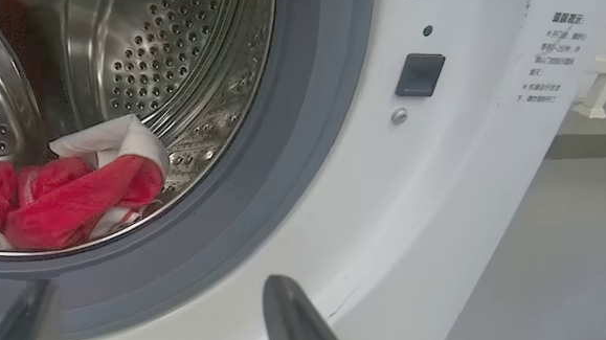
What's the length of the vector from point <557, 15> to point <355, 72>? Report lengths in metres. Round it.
0.10 metres
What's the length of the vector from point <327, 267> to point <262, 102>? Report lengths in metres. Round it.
0.12 metres
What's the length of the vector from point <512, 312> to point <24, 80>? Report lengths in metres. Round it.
0.80 metres
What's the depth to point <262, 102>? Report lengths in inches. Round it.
12 inches
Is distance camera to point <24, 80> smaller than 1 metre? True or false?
True
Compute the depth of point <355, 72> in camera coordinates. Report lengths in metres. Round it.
0.27 metres
